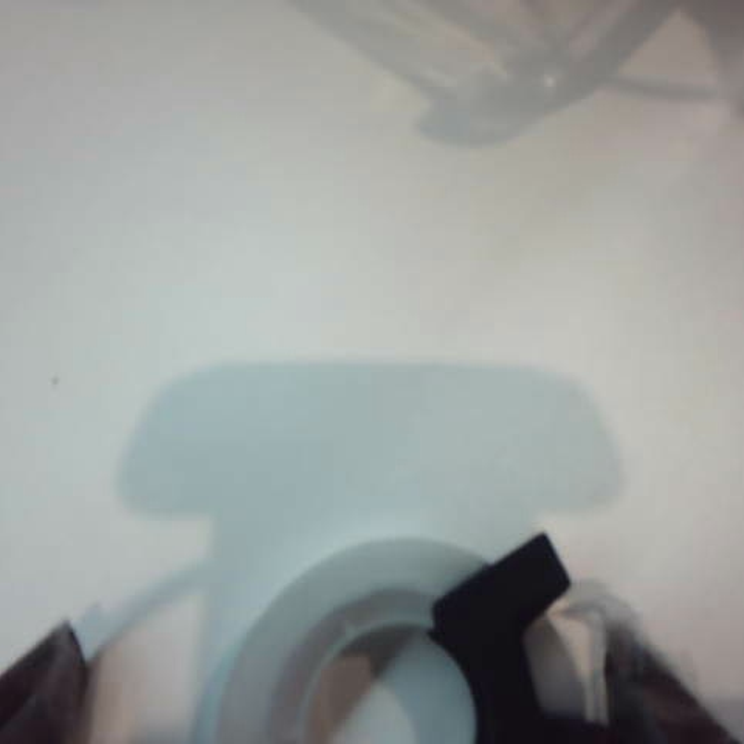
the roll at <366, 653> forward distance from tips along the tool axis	8 millimetres
